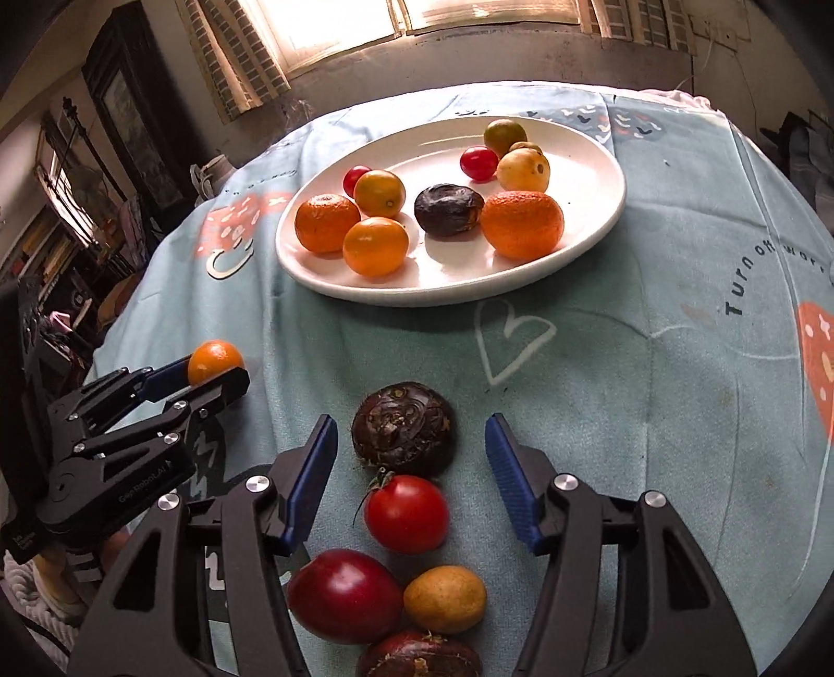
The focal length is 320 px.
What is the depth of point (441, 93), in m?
0.452
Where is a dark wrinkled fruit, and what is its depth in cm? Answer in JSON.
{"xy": [402, 430], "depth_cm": 11.9}
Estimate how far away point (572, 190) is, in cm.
19.3
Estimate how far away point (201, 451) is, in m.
0.161
